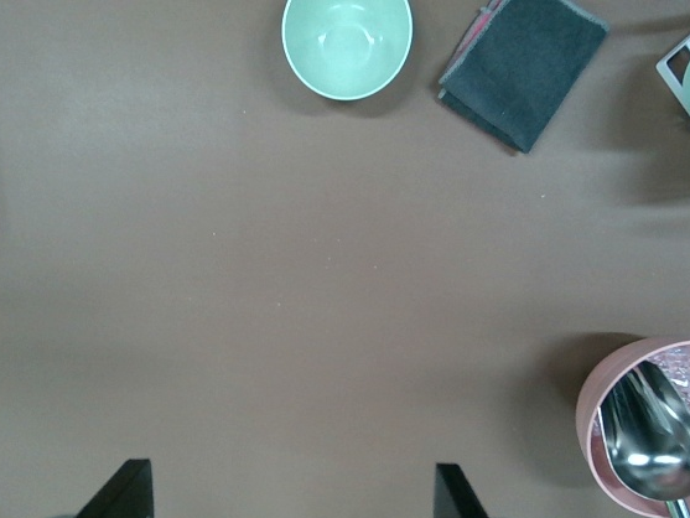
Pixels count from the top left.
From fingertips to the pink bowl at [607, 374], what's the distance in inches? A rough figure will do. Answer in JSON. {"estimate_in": 17}
